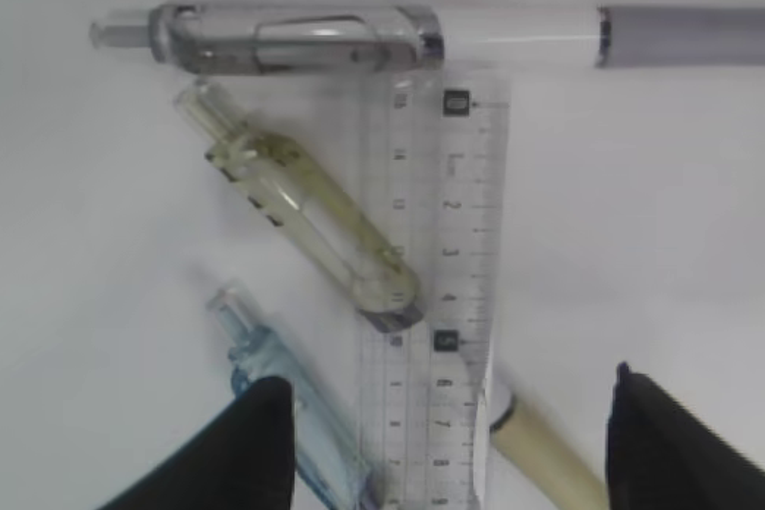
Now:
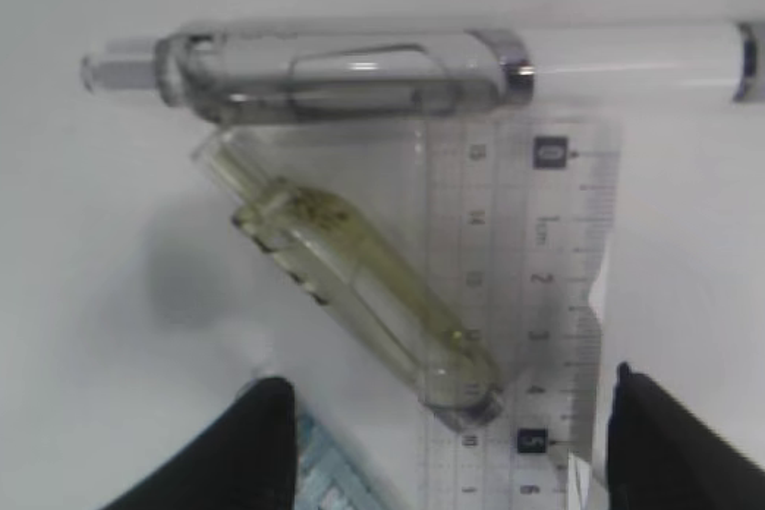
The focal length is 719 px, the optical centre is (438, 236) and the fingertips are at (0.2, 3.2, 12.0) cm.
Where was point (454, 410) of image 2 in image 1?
[383, 316]
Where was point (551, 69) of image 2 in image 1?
[457, 39]
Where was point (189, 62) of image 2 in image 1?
[176, 26]
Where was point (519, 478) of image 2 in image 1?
[436, 373]
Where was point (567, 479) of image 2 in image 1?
[475, 375]
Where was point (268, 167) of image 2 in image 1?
[235, 113]
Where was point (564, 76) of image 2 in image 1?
[467, 45]
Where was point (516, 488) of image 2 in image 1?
[433, 382]
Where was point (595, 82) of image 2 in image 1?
[491, 50]
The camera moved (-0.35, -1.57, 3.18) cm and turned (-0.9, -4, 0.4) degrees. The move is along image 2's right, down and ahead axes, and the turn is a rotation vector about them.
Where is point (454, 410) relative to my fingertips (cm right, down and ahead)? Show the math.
In image 1: (383, 316)
Lens distortion: small
With the camera's turn undone = (383, 316) rotated by (0.9, 4, -0.4) degrees = (434, 305)
Parallax in y = 305 - 410 = -105 px
Pixels from centre = 305 - 236 = 69 px
Depth = (focal length · move down - pixels from centre · move ahead) / parallax = (719 · (-1.57) - 69 · 3.18) / (-105) = (-1128.83 - 219.42) / (-105) = -1348.25 / (-105) = 12.8 cm
Right of the camera = (x - centre x) · depth / focal length = (454 - 438) · 12.8 / 719 = 0.3 cm
Down from the camera = (y - centre y) · depth / focal length = (410 - 236) · 12.8 / 719 = 3.1 cm
From the fingertips = (right, down, depth) - fingertips = (0.3, 3.1, 12.8) - (0.2, 3.2, 12.0) = (0.1, -0.1, 0.8) cm
Between the fingers? maybe
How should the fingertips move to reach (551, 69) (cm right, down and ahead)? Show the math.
In image 1: (457, 39)
Lens distortion: small
With the camera's turn undone = (457, 39) rotated by (0.9, 4, -0.4) degrees = (506, 26)
Parallax in x = 506 - 551 = -45 px
Pixels from centre = 506 - 438 = 68 px
Depth = (focal length · move right - pixels from centre · move ahead) / parallax = (719 · (-0.35) - 68 · 3.18) / (-45) = (-251.65 - 216.24) / (-45) = -467.89 / (-45) = 10.4 cm
Right of the camera = (x - centre x) · depth / focal length = (551 - 438) · 10.4 / 719 = 1.6 cm
Down from the camera = (y - centre y) · depth / focal length = (69 - 236) · 10.4 / 719 = -2.4 cm
From the fingertips = (right, down, depth) - fingertips = (1.6, -2.4, 10.4) - (0.2, 3.2, 12.0) = (1.4, -5.6, -1.6) cm
Between the fingers? no
